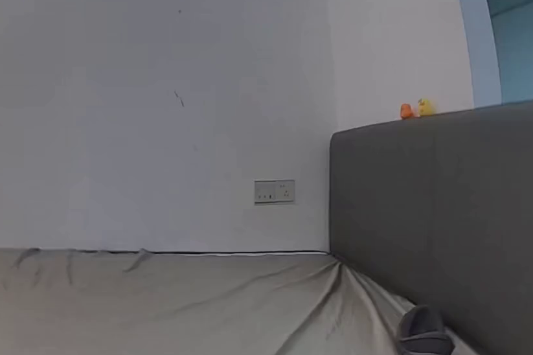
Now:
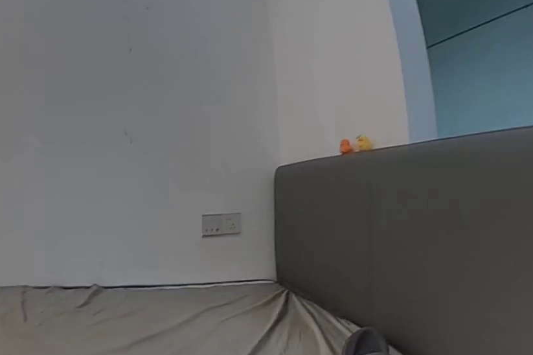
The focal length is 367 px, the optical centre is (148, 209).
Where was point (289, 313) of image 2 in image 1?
[341, 286]
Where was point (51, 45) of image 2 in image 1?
[98, 6]
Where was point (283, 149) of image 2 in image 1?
[340, 115]
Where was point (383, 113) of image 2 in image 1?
[445, 77]
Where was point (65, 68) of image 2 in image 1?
[113, 29]
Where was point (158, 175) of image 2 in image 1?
[210, 139]
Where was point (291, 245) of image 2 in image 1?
[346, 215]
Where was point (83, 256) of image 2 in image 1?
[131, 221]
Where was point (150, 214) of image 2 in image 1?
[201, 178]
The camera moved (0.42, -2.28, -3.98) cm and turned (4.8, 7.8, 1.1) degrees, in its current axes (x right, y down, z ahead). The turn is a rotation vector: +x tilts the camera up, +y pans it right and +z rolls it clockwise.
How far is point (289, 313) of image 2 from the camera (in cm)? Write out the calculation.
Same point in image 1: (341, 286)
Lens distortion: too large to triangulate
Depth ~ 110.5 cm
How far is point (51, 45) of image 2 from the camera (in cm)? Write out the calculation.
Same point in image 1: (98, 6)
Lens distortion: too large to triangulate
Depth ~ 149.9 cm
